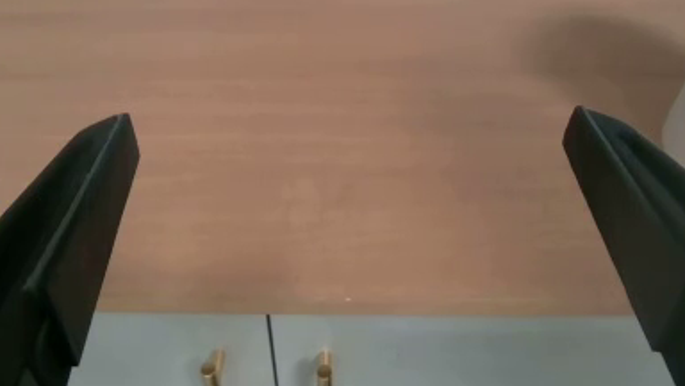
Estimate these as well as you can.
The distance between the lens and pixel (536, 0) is 25.9 in.
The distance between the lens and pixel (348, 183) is 16.7 in.
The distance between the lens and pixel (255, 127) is 18.4 in.
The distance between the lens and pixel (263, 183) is 16.6 in.
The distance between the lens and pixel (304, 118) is 18.8 in.
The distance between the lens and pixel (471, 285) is 14.3 in.
